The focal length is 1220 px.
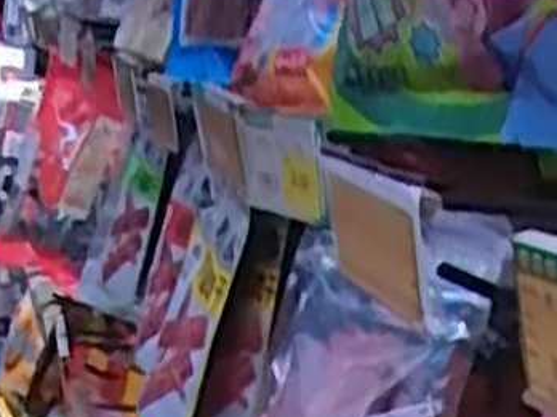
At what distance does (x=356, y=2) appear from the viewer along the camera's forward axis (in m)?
0.55

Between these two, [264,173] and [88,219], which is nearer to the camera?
[264,173]

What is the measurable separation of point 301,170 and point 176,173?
48.4cm

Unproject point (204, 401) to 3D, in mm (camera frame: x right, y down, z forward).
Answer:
(-45, 117, 733)

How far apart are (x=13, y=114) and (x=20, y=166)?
100mm

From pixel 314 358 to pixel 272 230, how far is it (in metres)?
0.18

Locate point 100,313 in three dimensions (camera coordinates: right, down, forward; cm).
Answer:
(-18.5, 11.0, 126.5)

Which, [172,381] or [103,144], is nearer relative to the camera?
[172,381]

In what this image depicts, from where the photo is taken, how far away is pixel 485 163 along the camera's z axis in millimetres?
527

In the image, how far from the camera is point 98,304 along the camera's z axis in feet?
4.10

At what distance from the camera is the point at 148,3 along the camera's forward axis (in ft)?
3.14

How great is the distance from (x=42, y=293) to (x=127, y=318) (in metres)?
0.20

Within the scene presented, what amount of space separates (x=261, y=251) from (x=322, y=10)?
0.16 m

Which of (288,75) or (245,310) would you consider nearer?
(288,75)

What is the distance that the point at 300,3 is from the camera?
0.64 m

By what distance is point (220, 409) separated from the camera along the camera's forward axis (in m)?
0.73

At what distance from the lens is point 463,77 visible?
0.50 meters

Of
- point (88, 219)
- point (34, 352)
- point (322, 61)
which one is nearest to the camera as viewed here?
point (322, 61)

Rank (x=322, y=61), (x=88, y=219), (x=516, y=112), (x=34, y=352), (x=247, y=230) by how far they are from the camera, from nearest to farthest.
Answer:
1. (x=516, y=112)
2. (x=322, y=61)
3. (x=247, y=230)
4. (x=88, y=219)
5. (x=34, y=352)

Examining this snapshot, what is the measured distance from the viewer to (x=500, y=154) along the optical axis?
0.52m

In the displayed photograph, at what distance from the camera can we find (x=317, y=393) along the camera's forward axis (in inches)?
20.32

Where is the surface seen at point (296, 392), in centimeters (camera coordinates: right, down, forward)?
(0.8, 7.9, 52.3)

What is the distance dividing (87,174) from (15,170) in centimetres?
44.8
